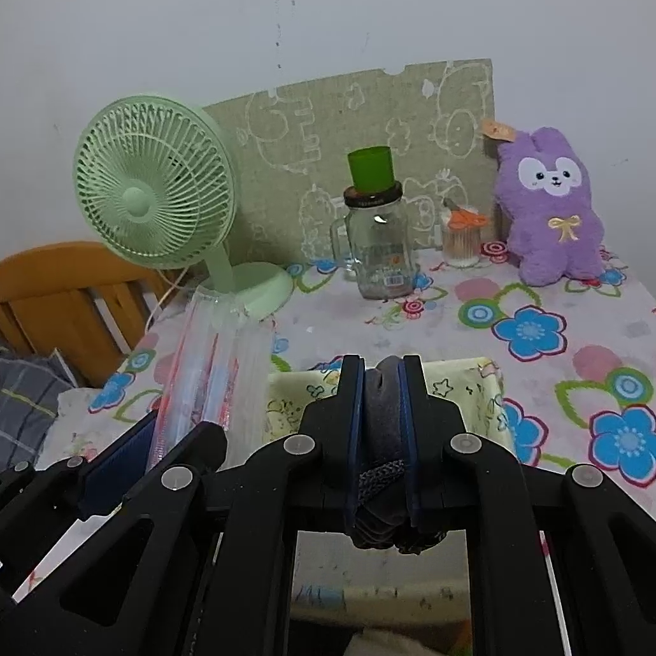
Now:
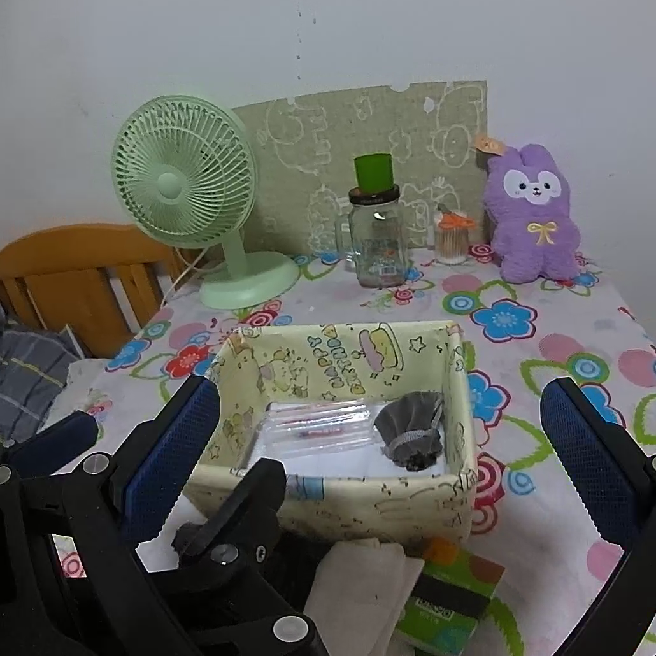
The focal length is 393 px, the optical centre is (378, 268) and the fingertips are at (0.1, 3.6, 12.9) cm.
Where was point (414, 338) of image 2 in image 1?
[439, 381]
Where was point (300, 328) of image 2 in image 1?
[298, 376]
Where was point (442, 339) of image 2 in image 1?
[474, 380]
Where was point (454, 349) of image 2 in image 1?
[491, 398]
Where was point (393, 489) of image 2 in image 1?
[435, 602]
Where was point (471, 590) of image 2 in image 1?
out of view
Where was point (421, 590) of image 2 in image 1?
out of view
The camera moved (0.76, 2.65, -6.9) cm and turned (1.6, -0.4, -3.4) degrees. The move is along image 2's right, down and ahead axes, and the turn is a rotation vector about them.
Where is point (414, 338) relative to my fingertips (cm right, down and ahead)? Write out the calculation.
Same point in image 1: (439, 381)
Lens distortion: small
Without the rotation = (439, 381) rotated by (-1.6, 0.4, 3.4) degrees = (435, 397)
Parallax in y = 397 - 338 = 59 px
Pixels from centre = 397 - 268 = 129 px
Depth = (focal length × move down - pixels from centre × move ahead) / parallax = (393 × 2.65 - 129 × (-6.9)) / 59 = (1041.45 - (-890.1)) / 59 = 1931.55 / 59 = 32.7 cm
Right of the camera = (x - centre x) × depth / focal length = (414 - 378) × 32.7 / 393 = 3.0 cm
Down from the camera = (y - centre y) × depth / focal length = (338 - 268) × 32.7 / 393 = 5.8 cm
Offset = (right, down, depth) - fingertips = (3.0, 5.8, 32.7) - (0.1, 3.6, 12.9) = (2.9, 2.2, 19.8) cm
Would closing now pinch that exact spot? no
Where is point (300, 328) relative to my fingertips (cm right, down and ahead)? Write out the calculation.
Same point in image 1: (298, 376)
Lens distortion: small
Without the rotation = (298, 376) rotated by (-1.6, 0.4, 3.4) degrees = (294, 383)
Parallax in y = 383 - 328 = 55 px
Pixels from centre = 383 - 268 = 115 px
Depth = (focal length × move down - pixels from centre × move ahead) / parallax = (393 × 2.65 - 115 × (-6.9)) / 55 = (1041.45 - (-793.5)) / 55 = 1834.95 / 55 = 33.4 cm
Right of the camera ≈ -6.8 cm
Down from the camera ≈ 5.2 cm
Offset = (right, down, depth) - fingertips = (-6.8, 5.2, 33.4) - (0.1, 3.6, 12.9) = (-6.9, 1.6, 20.5) cm
Would closing now pinch that exact spot? no
